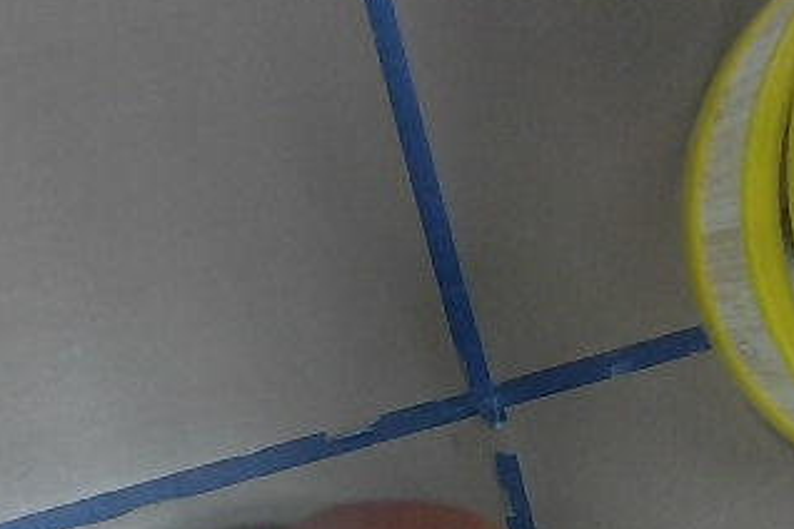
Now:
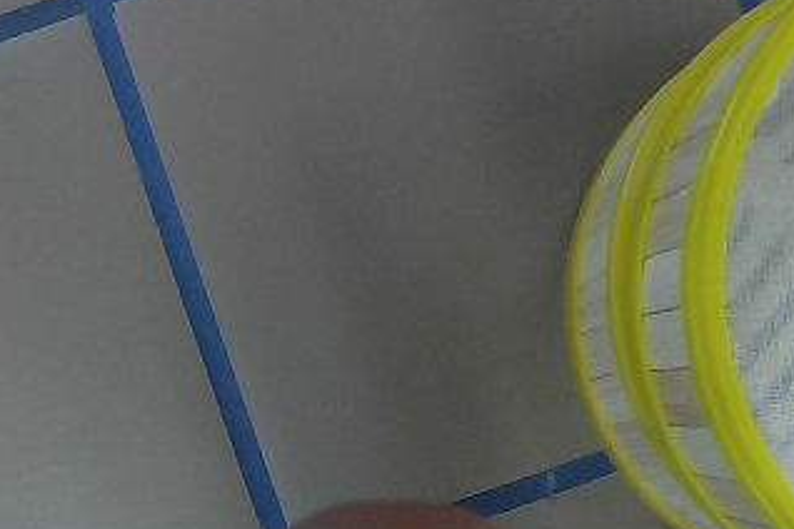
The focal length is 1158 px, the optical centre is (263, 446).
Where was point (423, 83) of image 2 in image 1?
out of view
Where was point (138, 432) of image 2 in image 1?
[340, 247]
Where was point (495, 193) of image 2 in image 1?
[727, 17]
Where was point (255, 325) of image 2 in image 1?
[468, 142]
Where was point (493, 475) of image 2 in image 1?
[698, 312]
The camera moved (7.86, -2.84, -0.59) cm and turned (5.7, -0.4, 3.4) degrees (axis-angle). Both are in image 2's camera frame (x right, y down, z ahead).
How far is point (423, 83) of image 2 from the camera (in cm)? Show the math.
In image 1: out of view, so can't triangulate
Estimated depth ≈ 45.6 cm
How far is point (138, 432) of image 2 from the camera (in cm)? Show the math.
In image 1: (340, 247)
Lens distortion: small
With the camera's turn undone = (340, 247) rotated by (-5.7, 0.4, -3.4) degrees = (339, 359)
Parallax in x = 339 - 138 = 201 px
Pixels from centre = 339 - 263 = 76 px
Depth = (focal length · move right - pixels from centre · move ahead) / parallax = (1158 · 7.86 - 76 · (-0.59)) / 201 = (9101.88 - (-44.84)) / 201 = 9146.72 / 201 = 45.5 cm
